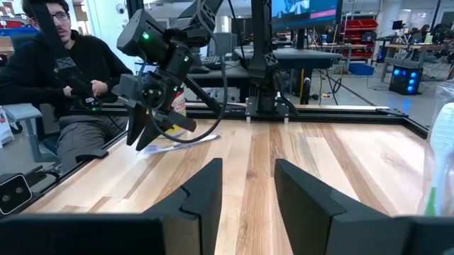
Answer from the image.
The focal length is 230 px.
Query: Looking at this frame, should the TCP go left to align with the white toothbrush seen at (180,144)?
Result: Yep.
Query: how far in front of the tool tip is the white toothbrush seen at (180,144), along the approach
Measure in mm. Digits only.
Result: 389
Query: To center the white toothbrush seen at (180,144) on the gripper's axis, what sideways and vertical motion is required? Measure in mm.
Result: left 118, then down 167
